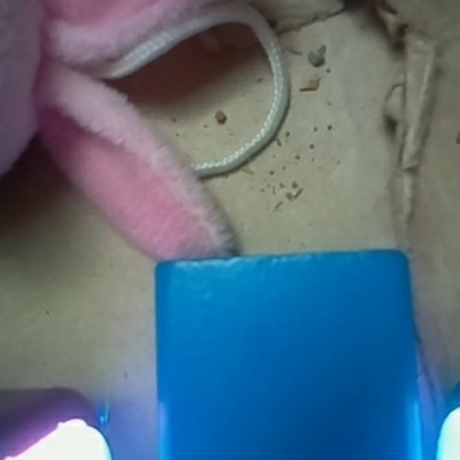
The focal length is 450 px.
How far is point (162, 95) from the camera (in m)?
0.067
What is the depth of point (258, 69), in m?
0.067
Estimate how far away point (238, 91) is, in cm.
6.7
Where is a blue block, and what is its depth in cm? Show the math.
Position in the image: (289, 422)
Edge pixels: (160, 423), (417, 413)
Apparent span = √((417 − 160)² + (423 − 413)²) = 257 px
True span ≈ 2.9 cm
Distance from the camera = focal length × true span / apparent span = 450 × 2.9 / 257 = 5.1 cm
